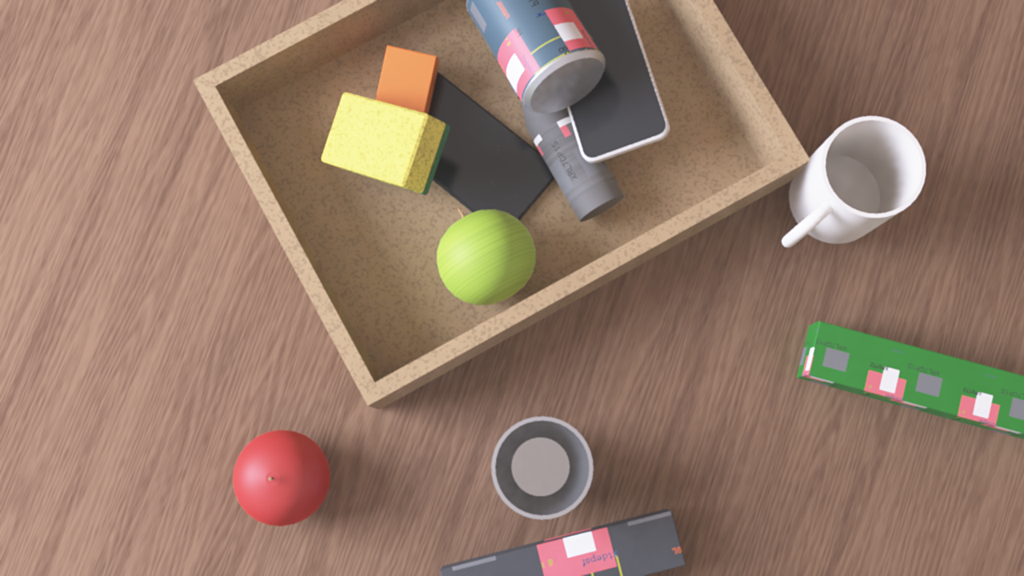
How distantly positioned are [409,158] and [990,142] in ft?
1.65

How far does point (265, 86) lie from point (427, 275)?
8.37 inches

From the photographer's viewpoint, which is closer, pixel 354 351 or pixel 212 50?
pixel 354 351

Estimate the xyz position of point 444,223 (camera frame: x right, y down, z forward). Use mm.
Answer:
(-58, -55, 1007)

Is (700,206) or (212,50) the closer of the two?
(700,206)

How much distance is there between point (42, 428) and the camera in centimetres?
98.8

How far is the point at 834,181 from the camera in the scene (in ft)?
3.31

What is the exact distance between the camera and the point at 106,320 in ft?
3.28

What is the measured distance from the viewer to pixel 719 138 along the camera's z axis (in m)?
1.01

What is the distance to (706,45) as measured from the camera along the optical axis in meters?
0.99

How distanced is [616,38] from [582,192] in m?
0.13

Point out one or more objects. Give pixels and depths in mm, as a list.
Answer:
- bottle [570,165]: 970 mm
- mug [860,178]: 1008 mm

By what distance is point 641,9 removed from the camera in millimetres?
1032

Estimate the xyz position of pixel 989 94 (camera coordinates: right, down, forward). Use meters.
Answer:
(0.414, -0.168, 1.022)

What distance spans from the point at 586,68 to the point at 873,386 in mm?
344

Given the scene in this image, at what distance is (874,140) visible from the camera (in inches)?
37.45

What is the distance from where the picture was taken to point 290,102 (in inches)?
40.28
